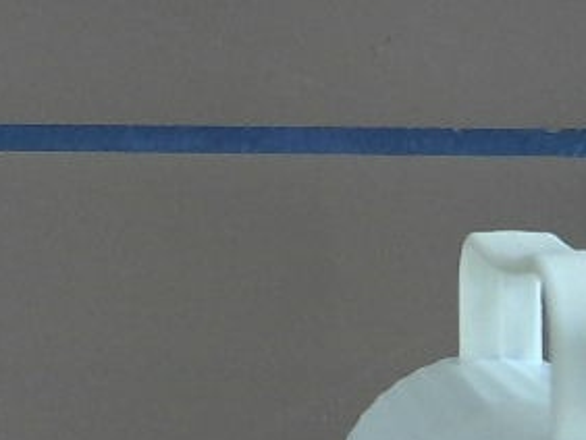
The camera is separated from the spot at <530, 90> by 34cm.
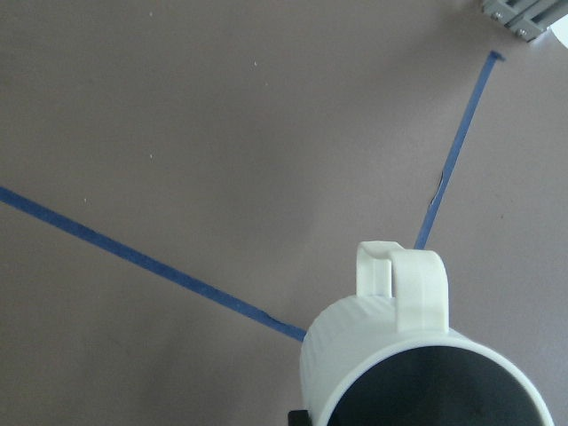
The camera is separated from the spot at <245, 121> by 37cm.
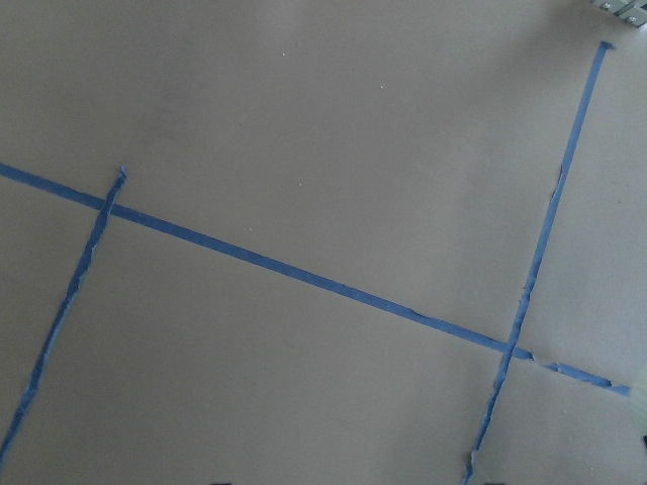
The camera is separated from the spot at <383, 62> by 45cm.
